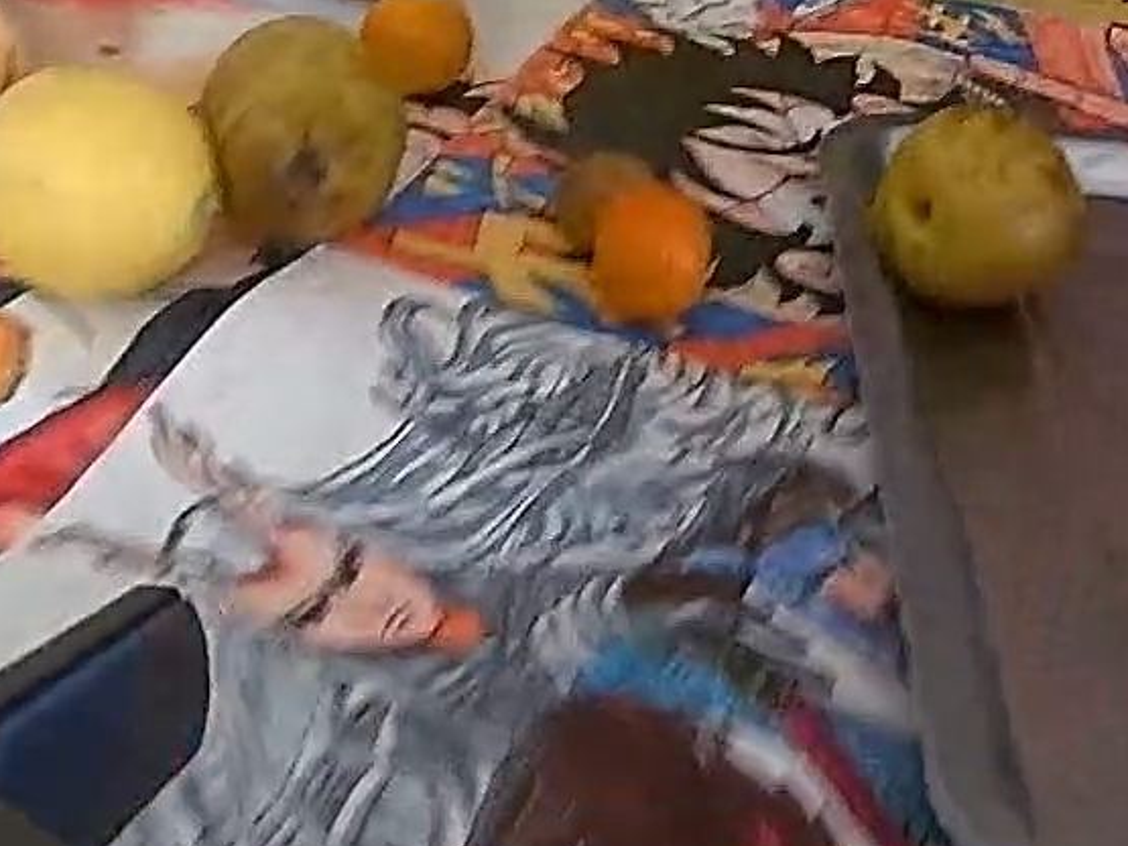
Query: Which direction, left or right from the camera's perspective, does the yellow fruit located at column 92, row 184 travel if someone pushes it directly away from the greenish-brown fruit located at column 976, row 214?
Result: Left
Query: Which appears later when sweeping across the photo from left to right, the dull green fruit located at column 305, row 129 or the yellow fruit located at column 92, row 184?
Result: The dull green fruit
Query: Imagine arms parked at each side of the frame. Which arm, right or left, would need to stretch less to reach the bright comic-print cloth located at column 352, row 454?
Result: Left
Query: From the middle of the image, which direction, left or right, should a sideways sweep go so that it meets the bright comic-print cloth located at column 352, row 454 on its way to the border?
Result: Left
